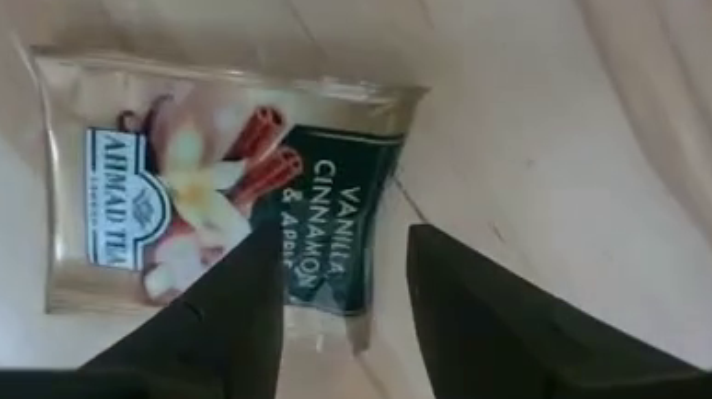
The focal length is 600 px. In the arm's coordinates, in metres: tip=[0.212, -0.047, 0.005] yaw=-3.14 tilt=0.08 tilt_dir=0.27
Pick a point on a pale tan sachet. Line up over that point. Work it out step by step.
Pale tan sachet: pixel (223, 192)
Where the gripper would land: (345, 204)
Gap right in the picture ≈ -0.025 m
Gap up in the picture ≈ 0.002 m
Picture right, in the arm's axes = (cos(yaw), sin(yaw)) = (cos(-3.14), sin(-3.14)) = (-1.000, -0.002)
Picture up, in the arm's axes = (-sin(yaw), cos(yaw)) = (0.002, -1.000)
Move = gap right · picture right + gap up · picture up = -0.025 · (-1.000, -0.002) + 0.002 · (0.002, -1.000) = (0.025, -0.002) m
New position = tip + move = (0.212, -0.047) + (0.025, -0.002) = (0.237, -0.049) m
Distance to move = √(0.025² + (-0.002)²) = 0.025 m
Lined up to begin with (within 0.02 m)? 0.025 ≥ 0.02, so no
